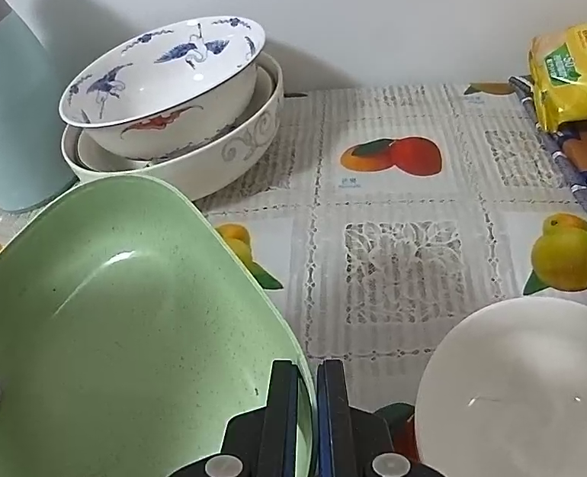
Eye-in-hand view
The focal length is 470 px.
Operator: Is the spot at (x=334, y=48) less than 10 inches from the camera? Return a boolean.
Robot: false
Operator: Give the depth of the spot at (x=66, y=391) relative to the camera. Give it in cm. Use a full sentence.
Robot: The estimated depth of the spot at (x=66, y=391) from the camera is 15.1 centimeters.
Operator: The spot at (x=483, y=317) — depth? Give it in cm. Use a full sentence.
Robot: Relative to the camera, the spot at (x=483, y=317) sits at a depth of 20.4 centimeters.
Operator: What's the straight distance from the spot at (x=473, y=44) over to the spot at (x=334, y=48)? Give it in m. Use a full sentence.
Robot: In the real scene, the spot at (x=473, y=44) and the spot at (x=334, y=48) are separated by 0.143 meters, point to point.
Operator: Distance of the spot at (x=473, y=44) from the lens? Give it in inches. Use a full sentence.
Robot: The z-distance from the camera to the spot at (x=473, y=44) is 16.8 inches.
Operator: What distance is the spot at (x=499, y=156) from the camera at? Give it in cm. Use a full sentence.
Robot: In camera coordinates, the spot at (x=499, y=156) has a depth of 36.2 centimeters.
